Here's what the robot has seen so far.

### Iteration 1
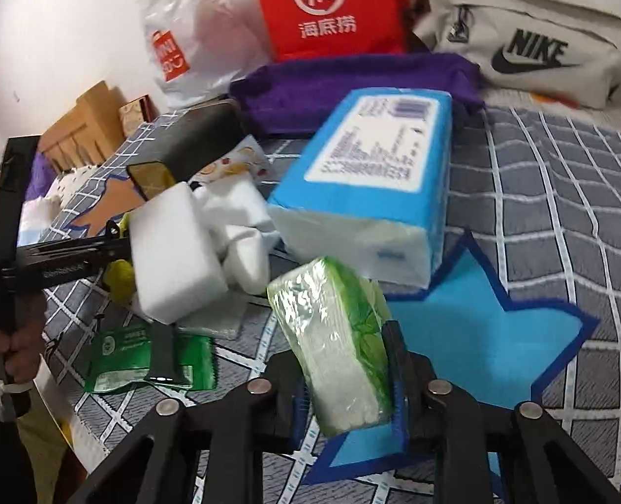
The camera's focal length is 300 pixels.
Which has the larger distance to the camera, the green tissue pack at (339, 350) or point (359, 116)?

point (359, 116)

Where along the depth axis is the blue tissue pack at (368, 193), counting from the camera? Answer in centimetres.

14.7


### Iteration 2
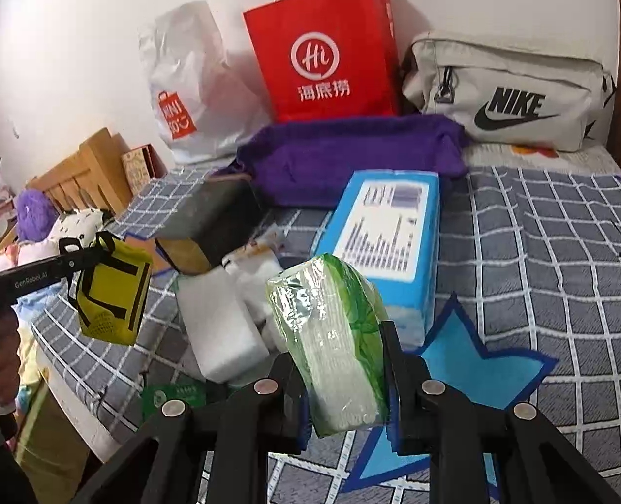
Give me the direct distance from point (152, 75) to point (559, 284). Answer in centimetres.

68.3

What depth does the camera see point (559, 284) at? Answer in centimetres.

19.8

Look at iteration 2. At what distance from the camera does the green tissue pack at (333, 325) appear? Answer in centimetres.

9.3

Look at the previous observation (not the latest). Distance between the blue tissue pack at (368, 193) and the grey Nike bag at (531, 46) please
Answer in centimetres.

37.3

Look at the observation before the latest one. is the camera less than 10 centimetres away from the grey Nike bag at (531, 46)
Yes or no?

no

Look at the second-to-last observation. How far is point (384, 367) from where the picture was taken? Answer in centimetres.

9.0

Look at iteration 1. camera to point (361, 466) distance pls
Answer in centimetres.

11.1

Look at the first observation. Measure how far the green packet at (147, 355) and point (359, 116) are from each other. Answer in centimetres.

22.2

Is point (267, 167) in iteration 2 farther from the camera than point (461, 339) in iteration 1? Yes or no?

yes

